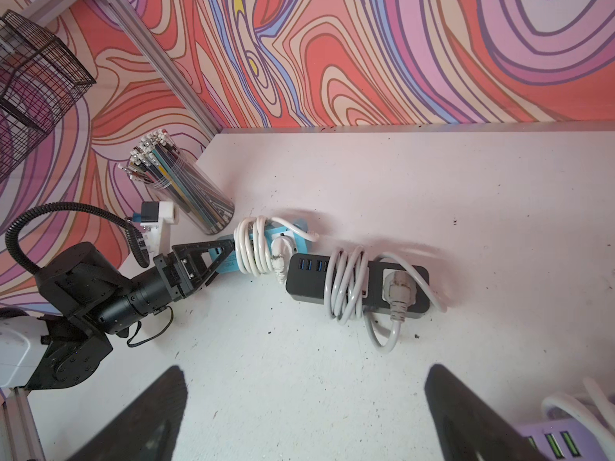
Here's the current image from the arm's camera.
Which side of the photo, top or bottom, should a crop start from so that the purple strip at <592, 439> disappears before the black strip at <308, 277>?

Bottom

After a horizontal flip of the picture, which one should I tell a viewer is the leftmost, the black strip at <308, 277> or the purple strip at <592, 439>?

The purple strip

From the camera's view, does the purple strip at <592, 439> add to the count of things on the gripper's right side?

Yes

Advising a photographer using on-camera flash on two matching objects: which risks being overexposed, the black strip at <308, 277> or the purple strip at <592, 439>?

The purple strip

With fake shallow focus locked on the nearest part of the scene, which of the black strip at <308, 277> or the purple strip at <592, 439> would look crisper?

The purple strip

